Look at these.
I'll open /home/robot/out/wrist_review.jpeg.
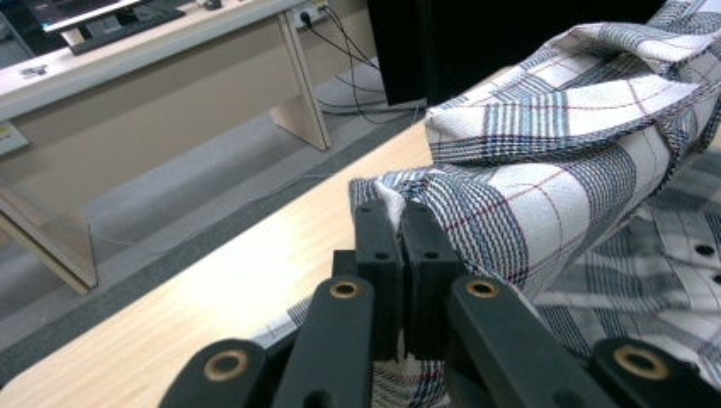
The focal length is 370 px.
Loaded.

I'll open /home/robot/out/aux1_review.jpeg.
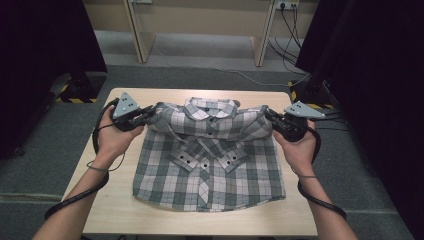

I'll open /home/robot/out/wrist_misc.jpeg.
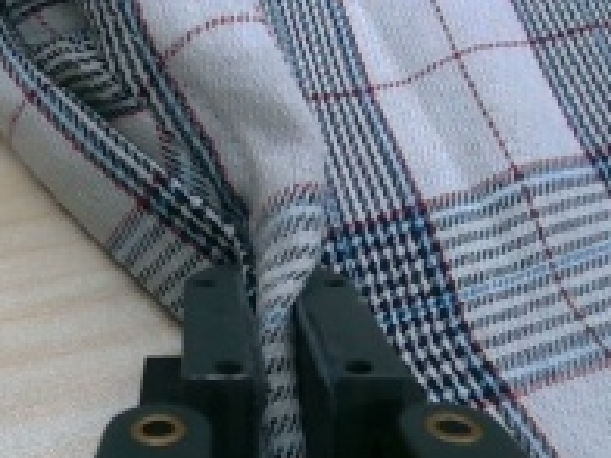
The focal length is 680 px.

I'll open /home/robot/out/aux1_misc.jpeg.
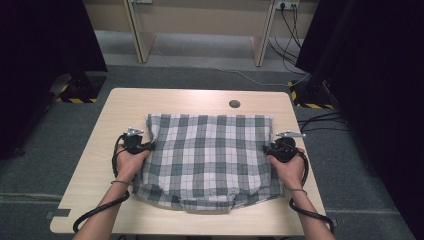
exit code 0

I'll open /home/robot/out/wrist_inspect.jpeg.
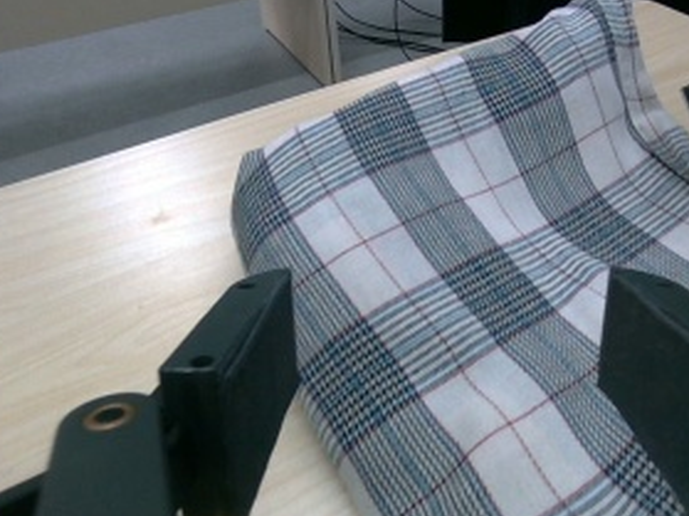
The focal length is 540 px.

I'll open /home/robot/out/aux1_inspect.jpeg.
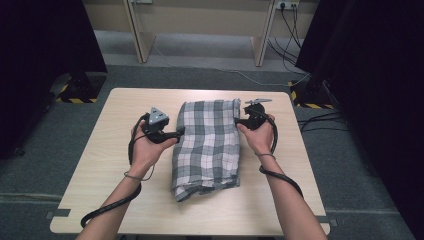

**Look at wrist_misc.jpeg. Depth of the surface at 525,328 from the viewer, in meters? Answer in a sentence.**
Looking through the camera, the surface at 525,328 is about 0.1 m away.

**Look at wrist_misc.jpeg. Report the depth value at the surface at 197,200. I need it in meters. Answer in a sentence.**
Measured from the camera, the surface at 197,200 is 0.1 m away.

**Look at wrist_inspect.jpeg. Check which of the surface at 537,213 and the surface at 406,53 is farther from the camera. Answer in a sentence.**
Seen from the camera, of the surface at 537,213 and the surface at 406,53 the further one is the surface at 406,53.

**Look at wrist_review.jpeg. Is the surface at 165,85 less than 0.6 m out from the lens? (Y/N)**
N

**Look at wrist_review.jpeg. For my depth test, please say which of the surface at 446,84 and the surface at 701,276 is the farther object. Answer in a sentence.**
Of the two, the surface at 446,84 and the surface at 701,276, the farther is the surface at 446,84.

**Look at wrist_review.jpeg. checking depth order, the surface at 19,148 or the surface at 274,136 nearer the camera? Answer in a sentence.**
Measured from the camera, the closer of the surface at 19,148 and the surface at 274,136 is the surface at 19,148.

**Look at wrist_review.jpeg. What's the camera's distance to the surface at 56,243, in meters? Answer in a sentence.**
In camera coordinates, the surface at 56,243 has a depth of 1.4 m.

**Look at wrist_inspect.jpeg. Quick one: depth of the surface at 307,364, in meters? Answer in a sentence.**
The camera sees the surface at 307,364 at a depth of 0.2 m.

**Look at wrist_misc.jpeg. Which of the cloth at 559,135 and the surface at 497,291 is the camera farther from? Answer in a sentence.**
Between the cloth at 559,135 and the surface at 497,291, the one lying at greater depth is the cloth at 559,135.

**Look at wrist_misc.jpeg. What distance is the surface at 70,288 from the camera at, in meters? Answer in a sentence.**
Seen from the camera, the surface at 70,288 lies at a depth of 0.1 m.

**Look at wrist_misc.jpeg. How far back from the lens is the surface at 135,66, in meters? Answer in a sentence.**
The z-distance from the camera to the surface at 135,66 is 0.1 m.

